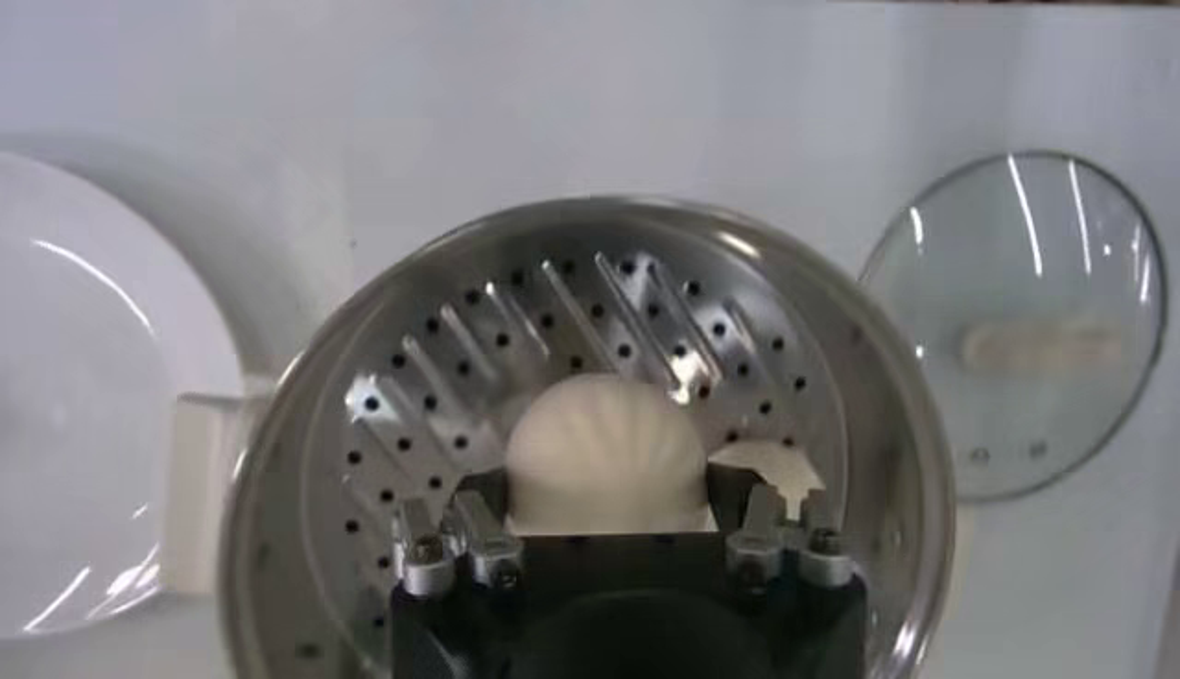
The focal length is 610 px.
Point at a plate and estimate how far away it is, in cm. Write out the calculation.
Location: (117, 342)
Edge pixels: (121, 205), (121, 611)
Apparent size = 611 - 205 = 406 px
Actual size ~ 27.4 cm
Depth = focal length * actual size / apparent size = 610 * 27.4 / 406 = 41.2 cm
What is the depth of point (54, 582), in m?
0.42
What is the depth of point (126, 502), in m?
0.42
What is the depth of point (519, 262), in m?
0.28
